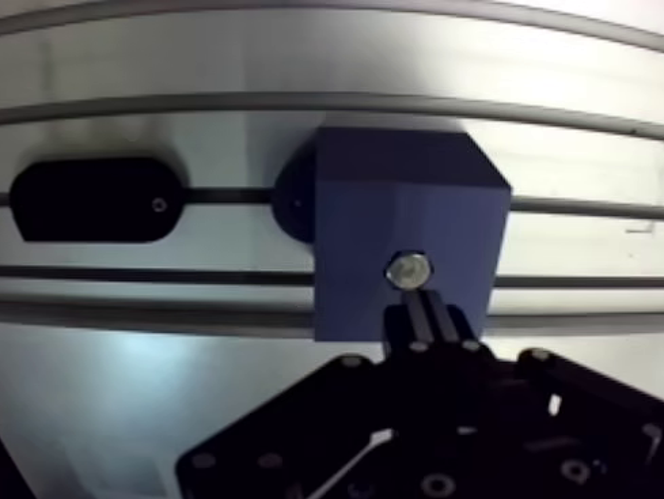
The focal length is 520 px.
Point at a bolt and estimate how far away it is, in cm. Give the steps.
Pixel: (409, 271)
Edge pixels: (395, 284), (424, 255)
Size in the image = √((424 - 395)² + (284 - 255)²) = 41 px
Actual size ≈ 1.7 cm
Distance from the camera = focal length · actual size / size in the image = 520 · 1.7 / 41 = 21.6 cm
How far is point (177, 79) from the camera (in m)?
0.23
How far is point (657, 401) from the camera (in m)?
0.11
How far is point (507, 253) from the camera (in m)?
0.28
